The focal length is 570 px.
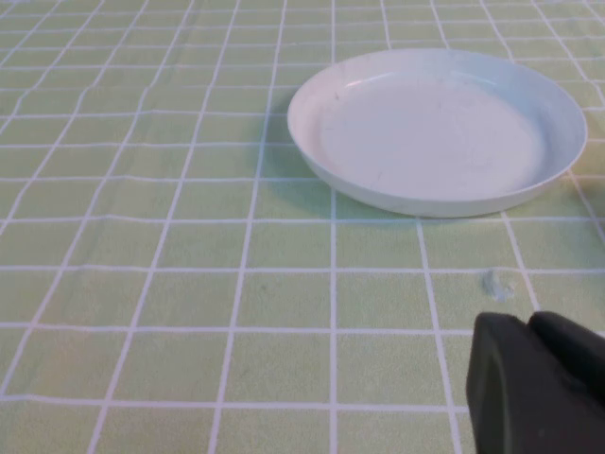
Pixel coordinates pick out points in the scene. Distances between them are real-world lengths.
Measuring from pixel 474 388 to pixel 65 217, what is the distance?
0.951ft

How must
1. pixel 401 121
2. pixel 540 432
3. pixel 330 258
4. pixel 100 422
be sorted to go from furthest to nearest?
1. pixel 401 121
2. pixel 330 258
3. pixel 100 422
4. pixel 540 432

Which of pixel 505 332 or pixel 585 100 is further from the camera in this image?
pixel 585 100

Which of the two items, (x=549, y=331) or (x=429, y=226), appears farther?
(x=429, y=226)

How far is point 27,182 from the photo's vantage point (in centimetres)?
36.9

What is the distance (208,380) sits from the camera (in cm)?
25.2

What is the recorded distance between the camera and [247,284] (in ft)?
0.964

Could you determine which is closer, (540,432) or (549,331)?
(540,432)

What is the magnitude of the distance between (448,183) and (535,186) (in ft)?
0.162

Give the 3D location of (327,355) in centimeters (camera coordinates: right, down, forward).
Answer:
(1.3, 5.5, 25.9)

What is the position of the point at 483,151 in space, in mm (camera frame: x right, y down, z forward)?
(118, -53, 366)

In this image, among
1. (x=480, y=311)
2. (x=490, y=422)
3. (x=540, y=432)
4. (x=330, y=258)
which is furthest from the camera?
(x=330, y=258)

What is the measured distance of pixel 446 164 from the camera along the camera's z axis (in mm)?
359

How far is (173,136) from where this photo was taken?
1.317 ft

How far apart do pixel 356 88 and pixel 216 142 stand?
0.121 metres

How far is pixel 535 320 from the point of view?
0.107 meters

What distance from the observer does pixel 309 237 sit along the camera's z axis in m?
0.318

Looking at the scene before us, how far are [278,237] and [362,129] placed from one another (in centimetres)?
12.0

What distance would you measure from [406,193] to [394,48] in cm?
20.3

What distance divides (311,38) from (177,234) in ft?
0.889

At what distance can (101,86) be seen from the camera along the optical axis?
46.2cm

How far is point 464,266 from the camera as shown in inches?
11.66

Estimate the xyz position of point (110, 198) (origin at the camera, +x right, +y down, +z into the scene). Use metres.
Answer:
(-0.116, -0.023, 0.352)
